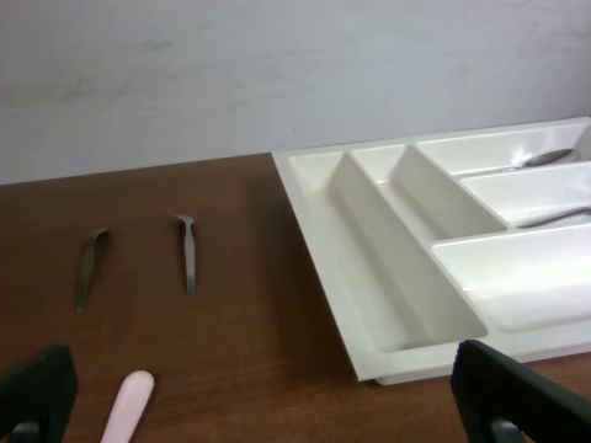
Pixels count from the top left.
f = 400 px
### How far back is pixel x=447, y=180 relative to pixel x=563, y=227, as seen by the camera? Give it in centimetres. Leave out the unit.
8.7

### What's the range from the camera to pixel x=456, y=147? Give it in centimetres. Leave out the unit.
52.4

### Would pixel x=89, y=165 be more than 100 centimetres from the camera in this shot? Answer yes or no.
No

### Which sits in front relative to the camera, pixel x=160, y=28 or pixel x=416, y=123?
pixel x=160, y=28

### From the camera, how far is pixel x=105, y=223? Give it in centimetres. Leave out the unit.
46.1

### How far is pixel x=105, y=223 from pixel x=447, y=180? Give it in centimetres. Leave out the unit.
39.1

